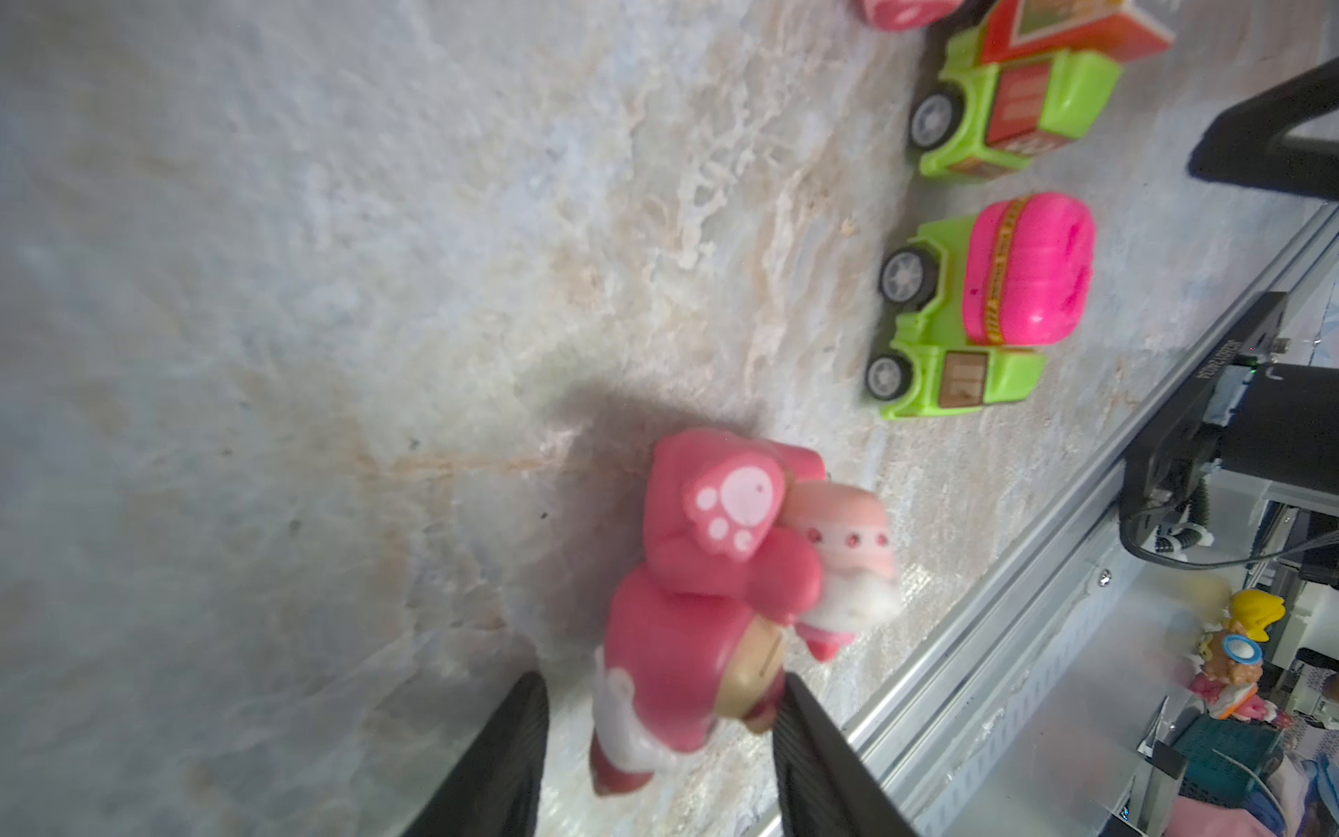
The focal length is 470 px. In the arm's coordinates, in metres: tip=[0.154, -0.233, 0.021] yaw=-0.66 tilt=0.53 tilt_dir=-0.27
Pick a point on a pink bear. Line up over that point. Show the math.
Pink bear: pixel (696, 579)
Spot straight below the gripper: (655, 700)
Offset right in the picture ≈ 0.000 m
Offset up in the picture ≈ 0.032 m
Picture right, in the arm's axes = (cos(yaw), sin(yaw)) = (cos(-0.66), sin(-0.66)) = (0.790, -0.613)
Picture up, in the arm's axes = (-sin(yaw), cos(yaw)) = (0.613, 0.790)
Move = offset right · picture right + offset up · picture up = 0.000 · (0.790, -0.613) + 0.032 · (0.613, 0.790) = (0.020, 0.025) m
New position = tip + move = (0.154, -0.233) + (0.020, 0.025) = (0.174, -0.208) m
Length of the move = √(0.020² + 0.025²) = 0.032 m
Already lined up (within 0.02 m)? 0.032 ≥ 0.02, so no
